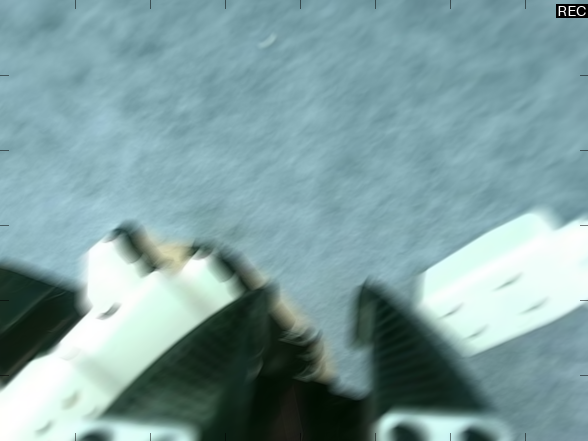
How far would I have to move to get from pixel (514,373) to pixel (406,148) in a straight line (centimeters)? ~11.4 cm
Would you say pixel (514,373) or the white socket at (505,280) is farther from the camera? pixel (514,373)
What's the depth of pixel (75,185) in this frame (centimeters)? ~19.8 cm
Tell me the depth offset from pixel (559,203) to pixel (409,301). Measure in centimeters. ~4.6 cm
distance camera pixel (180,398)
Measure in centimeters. ~8.4 cm
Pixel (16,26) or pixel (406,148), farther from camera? pixel (16,26)
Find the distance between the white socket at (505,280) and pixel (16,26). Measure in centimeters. ~19.6 cm
